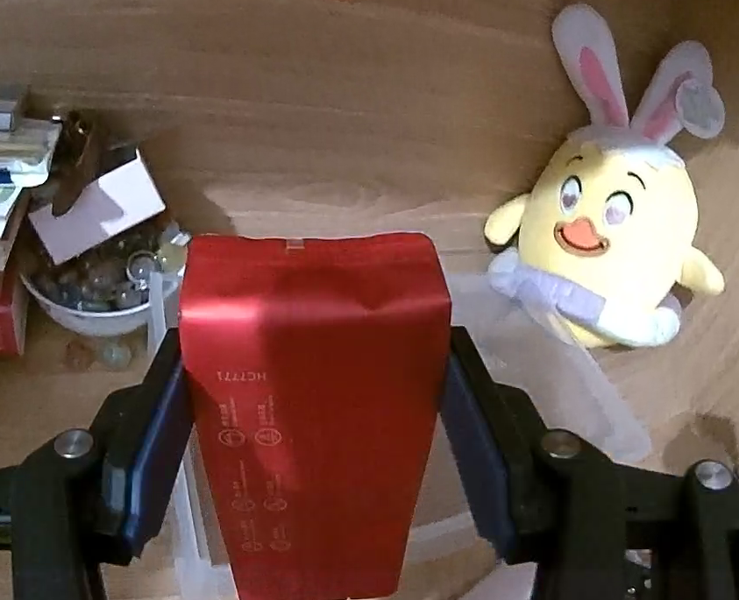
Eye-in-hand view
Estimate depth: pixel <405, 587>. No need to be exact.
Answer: 27 centimeters
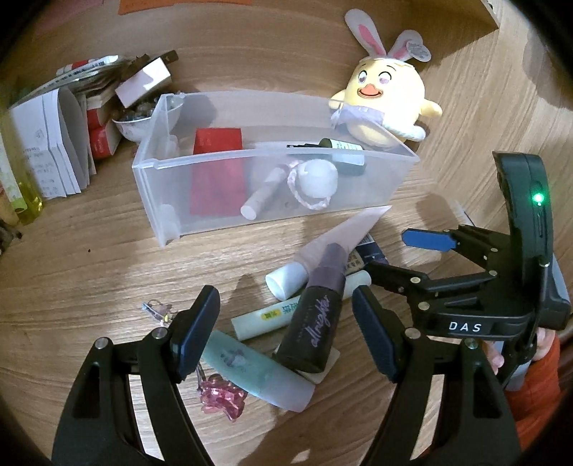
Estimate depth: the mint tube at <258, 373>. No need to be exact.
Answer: 10 centimeters
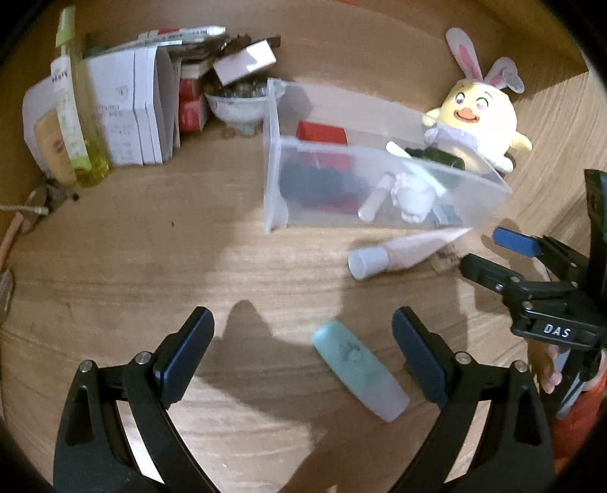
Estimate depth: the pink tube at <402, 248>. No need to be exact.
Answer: 17 centimeters
